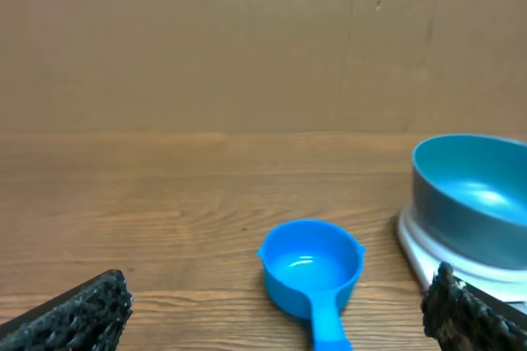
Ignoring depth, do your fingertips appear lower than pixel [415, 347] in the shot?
Nope.
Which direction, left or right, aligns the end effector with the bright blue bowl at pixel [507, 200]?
Right.
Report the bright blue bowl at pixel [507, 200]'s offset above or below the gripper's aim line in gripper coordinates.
10.9 cm down.
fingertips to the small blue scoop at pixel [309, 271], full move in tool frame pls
2.6 cm right; 14.6 cm down; 16.4 cm forward.
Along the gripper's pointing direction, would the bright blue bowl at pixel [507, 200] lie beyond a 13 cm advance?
Yep.
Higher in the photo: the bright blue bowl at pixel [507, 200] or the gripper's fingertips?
The bright blue bowl at pixel [507, 200].
